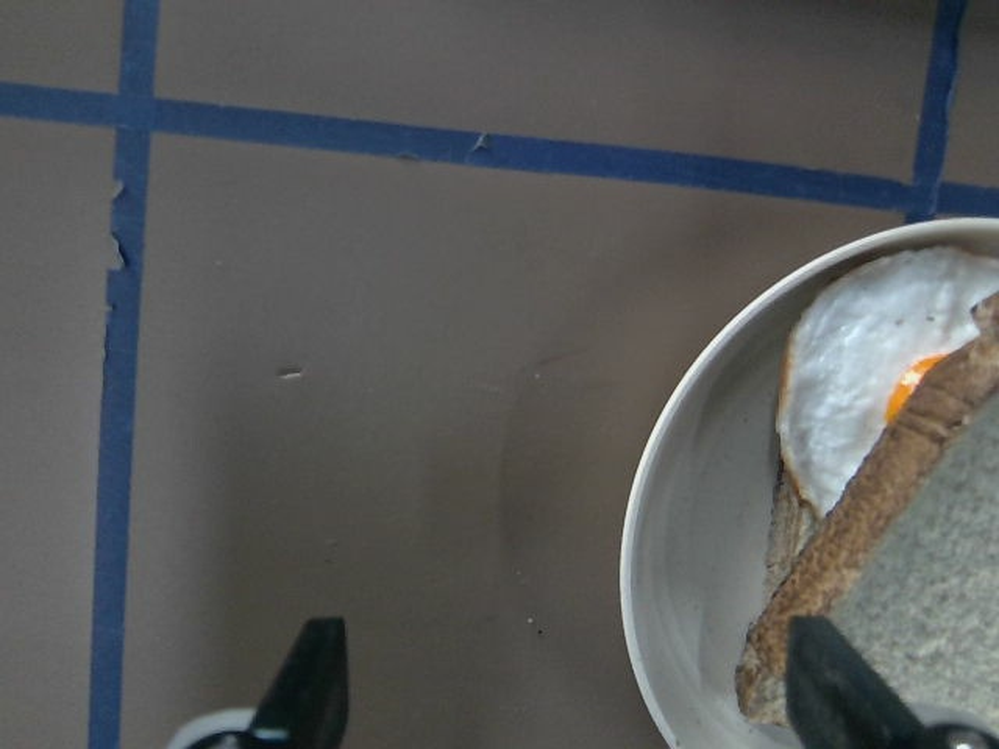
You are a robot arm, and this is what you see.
State the distance between the gripper fingertips and the egg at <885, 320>. -> 123 mm
From the gripper's perspective, how far above or below its aim is the bread at <899, 565>? -> up 6 mm
My fingers vs the bread at <899, 565>: how far apart, left to right? -> right 89 mm
what's the forward distance to the bread at <899, 565> from the fingertips along the approach axis -> 25 mm
